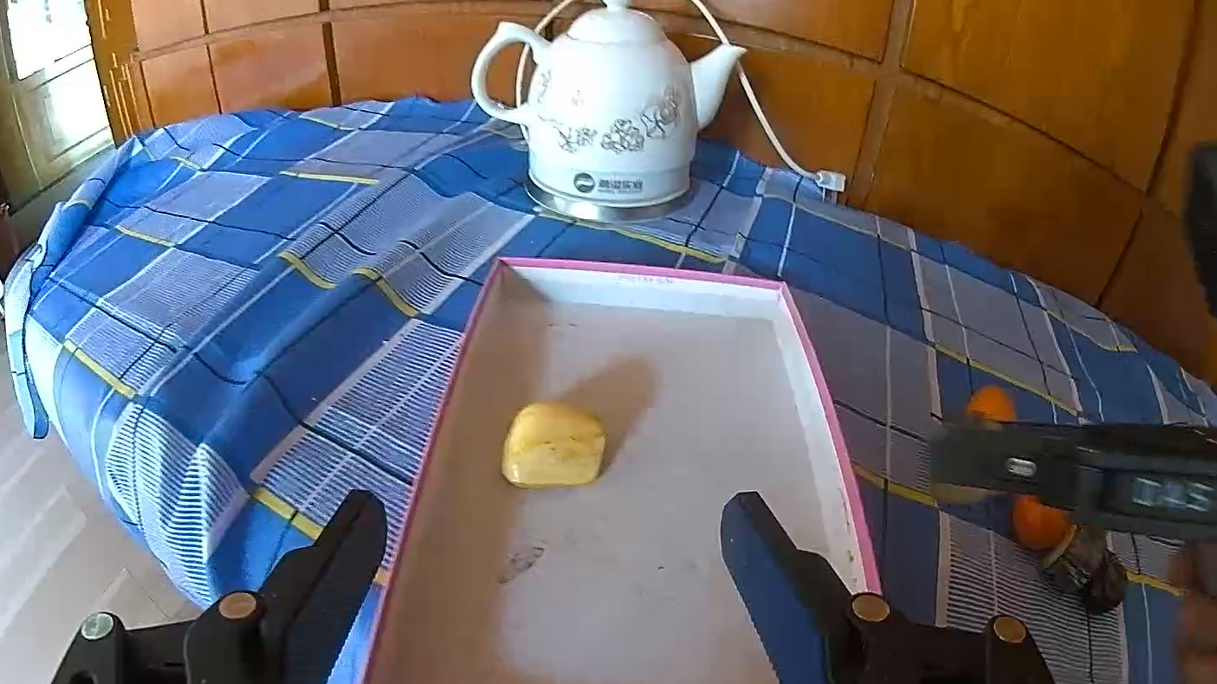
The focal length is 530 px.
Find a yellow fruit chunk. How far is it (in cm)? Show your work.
Position in the image: (553, 446)
Edge pixels: (504, 445), (604, 445)
Size in the image = 604 − 504 = 100 px
True size ≈ 4.4 cm
Depth = focal length × true size ÷ size in the image = 530 × 4.4 ÷ 100 = 23.3 cm
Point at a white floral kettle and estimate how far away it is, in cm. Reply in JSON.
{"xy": [611, 114], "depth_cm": 37.7}
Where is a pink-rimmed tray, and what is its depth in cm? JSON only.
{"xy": [567, 677], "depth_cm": 17.3}
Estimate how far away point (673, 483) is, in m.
0.241
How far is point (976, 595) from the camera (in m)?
0.184
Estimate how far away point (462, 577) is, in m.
0.204
